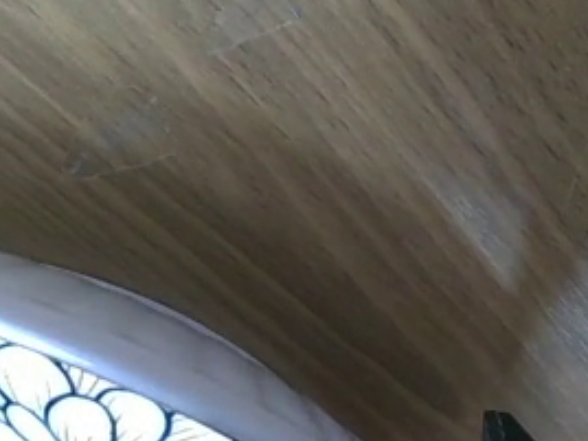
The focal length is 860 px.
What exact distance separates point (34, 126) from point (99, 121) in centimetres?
1.1

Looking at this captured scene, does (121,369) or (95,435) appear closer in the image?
(121,369)

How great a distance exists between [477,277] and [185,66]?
0.171 feet

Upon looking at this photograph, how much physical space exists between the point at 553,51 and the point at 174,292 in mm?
81

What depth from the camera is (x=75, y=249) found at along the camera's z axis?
154 millimetres

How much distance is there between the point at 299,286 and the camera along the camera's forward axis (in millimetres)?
145

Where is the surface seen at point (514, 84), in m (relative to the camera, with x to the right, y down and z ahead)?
(0.028, -0.017, 0.107)

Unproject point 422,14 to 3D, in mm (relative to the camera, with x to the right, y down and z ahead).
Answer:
(15, -24, 104)

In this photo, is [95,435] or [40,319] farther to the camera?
[95,435]

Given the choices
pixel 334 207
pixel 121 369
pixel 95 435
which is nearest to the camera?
pixel 121 369

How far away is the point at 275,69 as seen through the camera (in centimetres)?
11.6

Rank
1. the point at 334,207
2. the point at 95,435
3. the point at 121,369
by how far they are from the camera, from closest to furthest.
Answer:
the point at 121,369 → the point at 334,207 → the point at 95,435

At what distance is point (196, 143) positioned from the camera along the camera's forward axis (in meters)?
0.129

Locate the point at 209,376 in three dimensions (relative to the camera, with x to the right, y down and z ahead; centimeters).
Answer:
(-1.0, 2.0, 10.9)

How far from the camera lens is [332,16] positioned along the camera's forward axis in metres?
0.109

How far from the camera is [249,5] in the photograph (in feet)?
0.364

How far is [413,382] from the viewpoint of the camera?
0.154m

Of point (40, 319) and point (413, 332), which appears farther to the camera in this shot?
point (413, 332)

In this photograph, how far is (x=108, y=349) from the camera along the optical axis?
10.4 centimetres

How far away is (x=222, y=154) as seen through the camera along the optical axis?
0.129 metres

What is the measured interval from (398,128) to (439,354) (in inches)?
1.87

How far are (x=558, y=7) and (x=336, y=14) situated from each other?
0.087 feet
